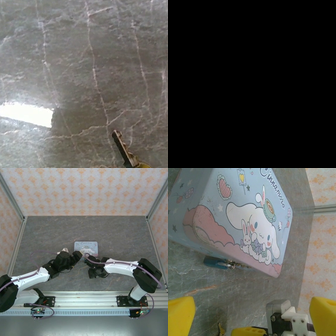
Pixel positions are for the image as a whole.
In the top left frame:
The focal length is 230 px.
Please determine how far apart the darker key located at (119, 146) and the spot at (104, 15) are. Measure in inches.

approximately 2.1 inches

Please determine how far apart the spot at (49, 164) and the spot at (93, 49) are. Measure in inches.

approximately 2.2 inches

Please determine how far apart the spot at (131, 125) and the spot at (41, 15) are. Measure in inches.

approximately 2.2 inches

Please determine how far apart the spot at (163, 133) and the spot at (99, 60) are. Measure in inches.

approximately 1.5 inches

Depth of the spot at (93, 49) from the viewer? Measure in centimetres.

approximately 9.0 centimetres

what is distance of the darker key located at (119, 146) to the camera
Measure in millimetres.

approximately 93 millimetres

